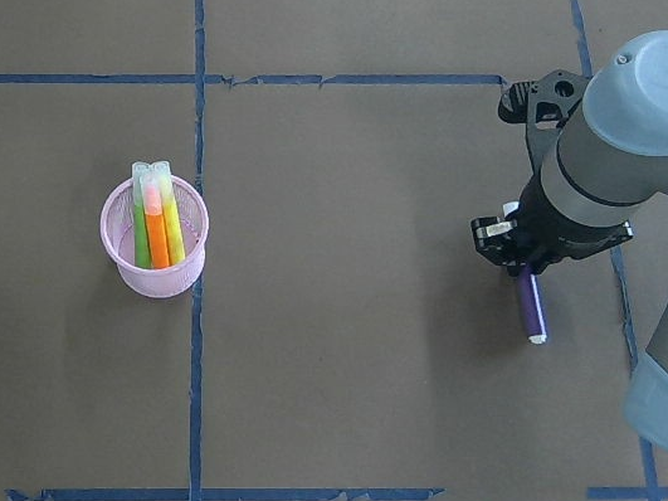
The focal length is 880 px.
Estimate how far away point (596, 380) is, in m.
0.79
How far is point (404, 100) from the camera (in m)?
0.89
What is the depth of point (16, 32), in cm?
91.7
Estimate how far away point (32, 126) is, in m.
0.88
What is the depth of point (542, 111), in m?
0.69
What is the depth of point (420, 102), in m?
0.89
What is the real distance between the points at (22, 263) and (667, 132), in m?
0.56
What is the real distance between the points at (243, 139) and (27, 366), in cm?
30.0
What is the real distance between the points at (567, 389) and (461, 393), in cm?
9.6
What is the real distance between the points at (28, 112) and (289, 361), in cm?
35.8
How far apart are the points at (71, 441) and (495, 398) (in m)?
0.38
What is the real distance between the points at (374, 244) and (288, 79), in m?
0.19
